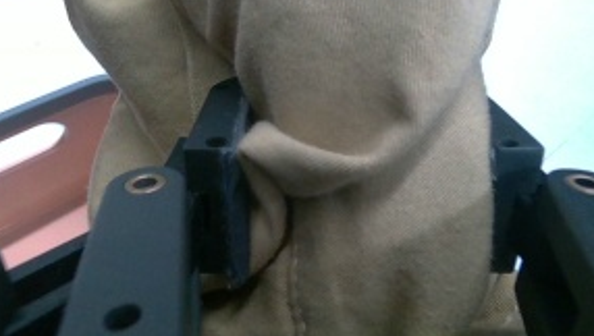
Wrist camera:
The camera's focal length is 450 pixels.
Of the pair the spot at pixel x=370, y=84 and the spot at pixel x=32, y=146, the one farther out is the spot at pixel x=32, y=146.
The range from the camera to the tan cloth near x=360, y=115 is 8.2 cm.
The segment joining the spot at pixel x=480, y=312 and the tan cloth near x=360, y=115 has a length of 4.7 cm.
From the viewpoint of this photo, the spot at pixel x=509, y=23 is 45.2 cm away.
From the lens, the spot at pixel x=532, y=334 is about 8.1 cm away.
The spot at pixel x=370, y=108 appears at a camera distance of 8.1 cm.
